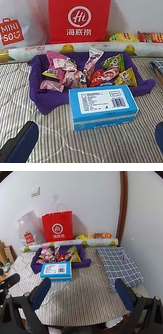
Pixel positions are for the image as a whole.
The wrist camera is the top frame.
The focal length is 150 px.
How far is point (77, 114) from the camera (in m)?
0.314
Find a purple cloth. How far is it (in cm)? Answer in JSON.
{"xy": [48, 100], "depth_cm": 36.7}
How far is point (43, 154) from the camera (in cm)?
28.5
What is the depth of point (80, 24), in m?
0.533
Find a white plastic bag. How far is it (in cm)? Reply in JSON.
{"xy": [9, 19], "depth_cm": 41.7}
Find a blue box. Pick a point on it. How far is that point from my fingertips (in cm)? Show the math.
Where the fingertips would meet: pixel (96, 120), depth ≈ 13.1 cm
Blue box: pixel (102, 104), depth ≈ 33.8 cm
Forward = object depth - fingertip depth = 33.8 - 13.1 = 20.7 cm
Right of the fingertips ≈ 1.2 cm
Down from the fingertips ≈ 1.9 cm
Straight-line distance = √(forward² + right² + down²) = √(20.7² + 1.2² + 1.9²) = 20.8 cm
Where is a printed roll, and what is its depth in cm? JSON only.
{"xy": [75, 50], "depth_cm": 53.3}
